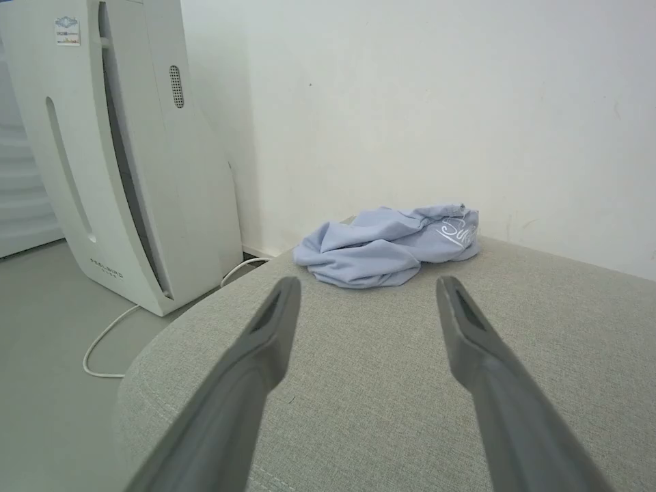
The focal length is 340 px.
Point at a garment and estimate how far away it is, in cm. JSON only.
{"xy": [365, 253], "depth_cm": 38.6}
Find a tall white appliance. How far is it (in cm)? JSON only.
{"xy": [137, 178], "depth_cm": 72.5}
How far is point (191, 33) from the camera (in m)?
0.944
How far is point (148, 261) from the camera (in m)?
0.835
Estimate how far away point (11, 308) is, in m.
0.887
